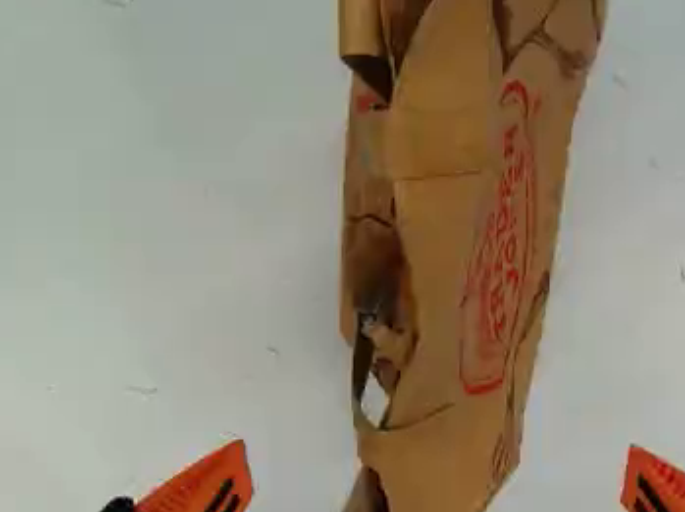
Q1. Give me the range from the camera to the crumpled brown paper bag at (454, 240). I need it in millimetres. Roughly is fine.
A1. 170 mm

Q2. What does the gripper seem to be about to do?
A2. It seems to be moving in to grasp the object lying between its fingers.

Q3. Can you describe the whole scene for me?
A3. A crumpled brown paper bag with red lettering lies on a plain, pale surface. It has folds and a torn-looking opening along one side. Two orange gripper fingers with black marks show at the bottom left and bottom right.

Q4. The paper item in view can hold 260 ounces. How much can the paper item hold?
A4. It can hold 260 ounces.

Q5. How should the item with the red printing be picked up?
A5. Close the fingers gently around a folded, intact part of it, since it looks torn and could rip further.

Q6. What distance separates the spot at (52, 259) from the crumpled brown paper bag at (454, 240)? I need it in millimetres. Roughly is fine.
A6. 462 mm

